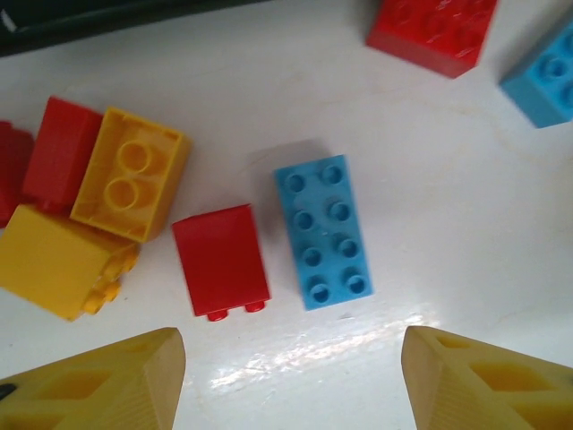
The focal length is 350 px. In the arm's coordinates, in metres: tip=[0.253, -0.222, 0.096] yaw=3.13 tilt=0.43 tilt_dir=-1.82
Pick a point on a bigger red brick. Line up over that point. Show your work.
Bigger red brick: at (431, 30)
Spot straight below the gripper: (275, 281)
Gap right in the image ≈ 0.068 m
Gap up in the image ≈ 0.112 m
Image right, in the arm's axes = (cos(yaw), sin(yaw)) = (cos(3.13), sin(3.13)) = (-1.000, 0.012)
Image up, in the arm's axes = (-sin(yaw), cos(yaw)) = (-0.012, -1.000)
Move = gap right * image right + gap up * image up = 0.068 * (-1.000, 0.012) + 0.112 * (-0.012, -1.000) = (-0.069, -0.111) m
Goal = tip + move = (0.253, -0.222) + (-0.069, -0.111) = (0.184, -0.333) m
Distance to move = sqrt((-0.069)^2 + (-0.111)^2) = 0.131 m
Lined up to begin with (within 0.02 m)? 0.131 >= 0.02, so no
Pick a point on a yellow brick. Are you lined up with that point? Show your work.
Yellow brick: at (130, 175)
Spot straight below the gripper: (275, 281)
Gap right in the image ≈ -0.062 m
Gap up in the image ≈ 0.051 m
Image right, in the arm's axes = (cos(yaw), sin(yaw)) = (cos(3.13), sin(3.13)) = (-1.000, 0.012)
Image up, in the arm's axes = (-sin(yaw), cos(yaw)) = (-0.012, -1.000)
Move = gap right * image right + gap up * image up = -0.062 * (-1.000, 0.012) + 0.051 * (-0.012, -1.000) = (0.061, -0.052) m
Goal = tip + move = (0.253, -0.222) + (0.061, -0.052) = (0.314, -0.274) m
Distance to move = sqrt(0.061^2 + (-0.052)^2) = 0.080 m
Lined up (within 0.02 m)? 0.080 >= 0.02, so no
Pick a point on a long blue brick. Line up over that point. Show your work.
Long blue brick: at (324, 231)
Spot straight below the gripper: (275, 281)
Gap right in the image ≈ 0.021 m
Gap up in the image ≈ 0.026 m
Image right, in the arm's axes = (cos(yaw), sin(yaw)) = (cos(3.13), sin(3.13)) = (-1.000, 0.012)
Image up, in the arm's axes = (-sin(yaw), cos(yaw)) = (-0.012, -1.000)
Move = gap right * image right + gap up * image up = 0.021 * (-1.000, 0.012) + 0.026 * (-0.012, -1.000) = (-0.021, -0.026) m
Goal = tip + move = (0.253, -0.222) + (-0.021, -0.026) = (0.232, -0.248) m
Distance to move = sqrt((-0.021)^2 + (-0.026)^2) = 0.033 m
Lined up to begin with (within 0.02 m)? 0.033 >= 0.02, so no
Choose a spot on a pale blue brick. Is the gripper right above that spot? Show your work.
Pale blue brick: at (546, 75)
Spot straight below the gripper: (275, 281)
Gap right in the image ≈ 0.119 m
Gap up in the image ≈ 0.093 m
Image right, in the arm's axes = (cos(yaw), sin(yaw)) = (cos(3.13), sin(3.13)) = (-1.000, 0.012)
Image up, in the arm's axes = (-sin(yaw), cos(yaw)) = (-0.012, -1.000)
Move = gap right * image right + gap up * image up = 0.119 * (-1.000, 0.012) + 0.093 * (-0.012, -1.000) = (-0.120, -0.092) m
Goal = tip + move = (0.253, -0.222) + (-0.120, -0.092) = (0.133, -0.314) m
Distance to move = sqrt((-0.120)^2 + (-0.092)^2) = 0.151 m
Lined up (within 0.02 m)? 0.151 >= 0.02, so no
